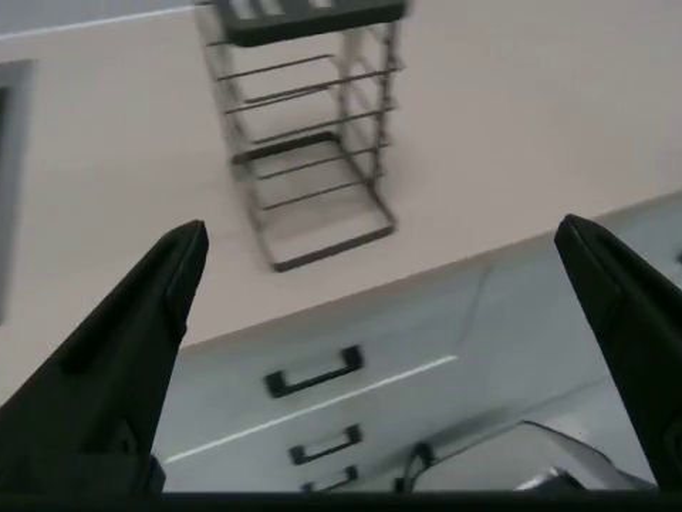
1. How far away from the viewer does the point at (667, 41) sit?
687 mm
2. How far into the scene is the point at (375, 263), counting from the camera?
378 mm
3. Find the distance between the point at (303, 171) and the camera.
462 mm
